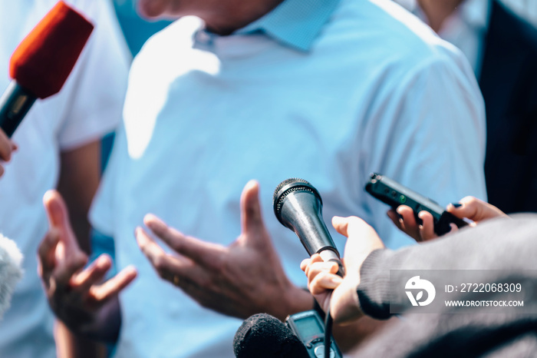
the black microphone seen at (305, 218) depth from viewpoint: 91.7 cm.
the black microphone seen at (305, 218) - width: 4.3 cm.
